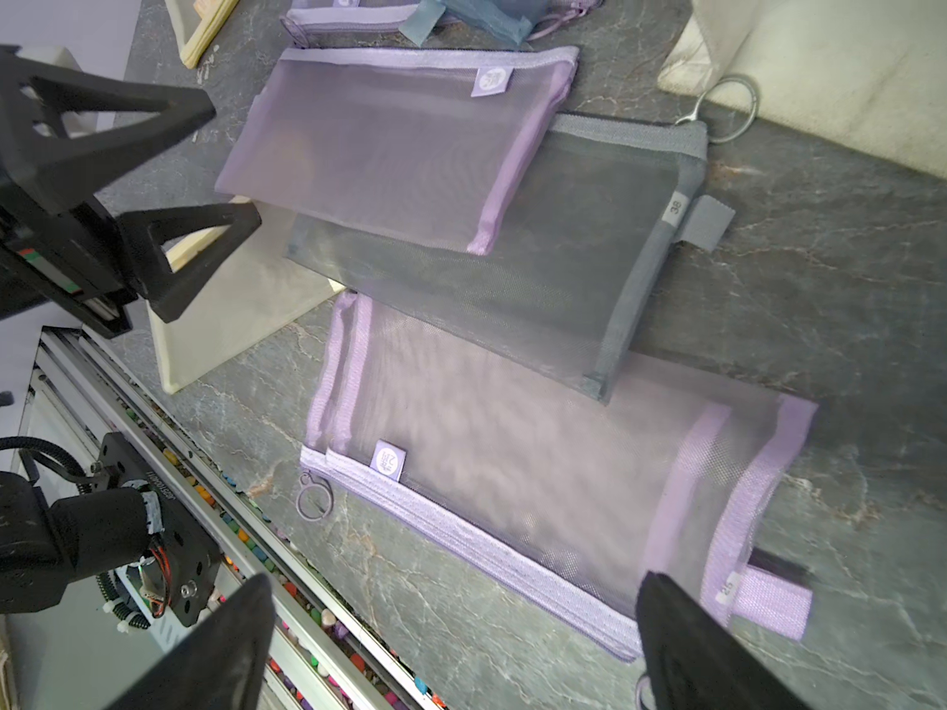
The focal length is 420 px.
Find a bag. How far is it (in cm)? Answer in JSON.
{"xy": [573, 493], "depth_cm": 20.6}
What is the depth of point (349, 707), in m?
0.278
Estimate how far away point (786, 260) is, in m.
0.171
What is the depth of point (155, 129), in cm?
18.4
